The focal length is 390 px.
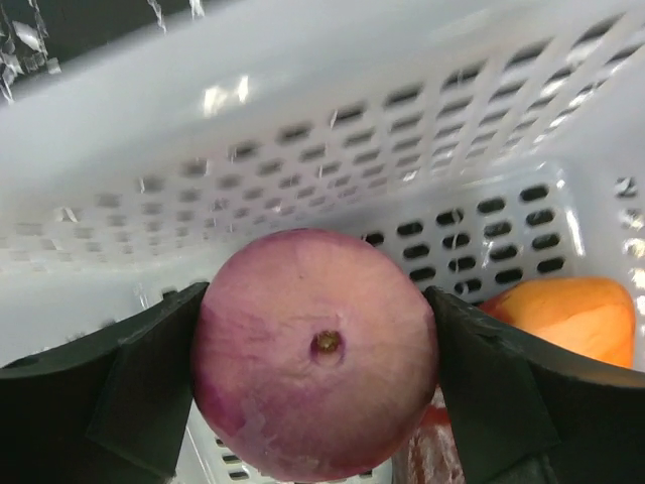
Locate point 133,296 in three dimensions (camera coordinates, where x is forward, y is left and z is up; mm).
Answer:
(176, 86, -23)

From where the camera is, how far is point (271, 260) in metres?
0.12

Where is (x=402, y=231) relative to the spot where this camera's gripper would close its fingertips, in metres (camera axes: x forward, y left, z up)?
(0.008, -0.033, 0.025)

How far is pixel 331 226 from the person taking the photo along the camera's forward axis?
0.534 ft

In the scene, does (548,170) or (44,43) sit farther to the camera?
(44,43)

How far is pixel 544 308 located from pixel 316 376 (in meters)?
0.08

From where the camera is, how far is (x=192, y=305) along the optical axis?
0.408 feet

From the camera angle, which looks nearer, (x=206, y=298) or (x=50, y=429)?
(x=50, y=429)

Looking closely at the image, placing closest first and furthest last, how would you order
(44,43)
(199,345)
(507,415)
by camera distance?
(507,415) < (199,345) < (44,43)

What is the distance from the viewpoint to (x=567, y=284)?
0.422 feet

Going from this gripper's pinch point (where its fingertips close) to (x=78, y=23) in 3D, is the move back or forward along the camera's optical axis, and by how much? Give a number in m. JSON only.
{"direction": "forward", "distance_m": 0.019}

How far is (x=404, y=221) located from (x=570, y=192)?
6.1cm

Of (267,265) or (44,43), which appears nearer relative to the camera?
(267,265)

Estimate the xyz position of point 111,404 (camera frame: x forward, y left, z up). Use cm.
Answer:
(7.9, 4.3, -3.2)

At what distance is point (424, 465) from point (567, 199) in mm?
110

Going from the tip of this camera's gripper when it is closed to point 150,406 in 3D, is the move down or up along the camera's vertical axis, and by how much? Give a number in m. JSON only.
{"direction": "down", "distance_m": 0.021}

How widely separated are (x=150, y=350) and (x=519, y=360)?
0.276 feet

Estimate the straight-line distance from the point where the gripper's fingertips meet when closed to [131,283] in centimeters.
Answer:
8.8

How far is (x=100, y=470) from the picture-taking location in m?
0.08

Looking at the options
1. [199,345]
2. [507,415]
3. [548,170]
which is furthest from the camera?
[548,170]

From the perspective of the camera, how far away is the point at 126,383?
0.09 meters

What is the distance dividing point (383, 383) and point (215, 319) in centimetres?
5.0

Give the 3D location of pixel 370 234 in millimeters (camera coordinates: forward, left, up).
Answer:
(160, -19, 5)

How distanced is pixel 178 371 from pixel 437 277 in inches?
3.98

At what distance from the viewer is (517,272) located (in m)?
0.15

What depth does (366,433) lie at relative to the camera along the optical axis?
0.338ft

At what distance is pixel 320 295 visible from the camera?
0.11m
